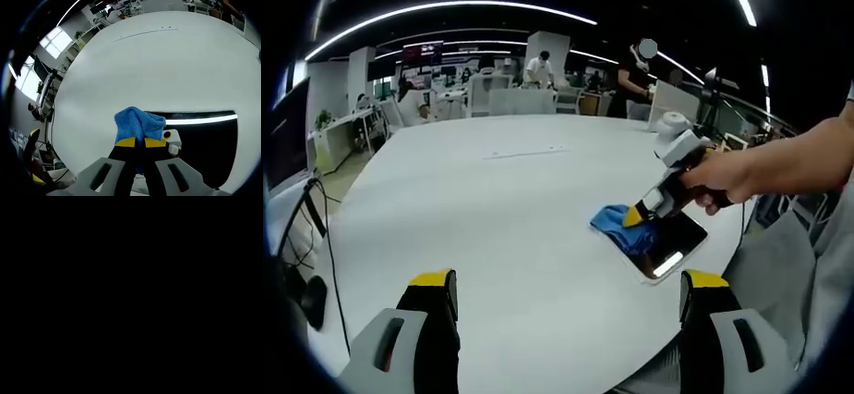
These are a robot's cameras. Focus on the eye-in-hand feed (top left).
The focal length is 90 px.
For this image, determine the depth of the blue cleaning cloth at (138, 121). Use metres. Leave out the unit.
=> 0.106
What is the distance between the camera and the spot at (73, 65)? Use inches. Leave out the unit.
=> 18.6
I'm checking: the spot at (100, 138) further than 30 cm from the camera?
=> No.
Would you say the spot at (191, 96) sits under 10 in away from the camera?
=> Yes.
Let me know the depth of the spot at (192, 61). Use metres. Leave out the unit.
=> 0.160
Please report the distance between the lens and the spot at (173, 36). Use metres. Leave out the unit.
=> 0.220
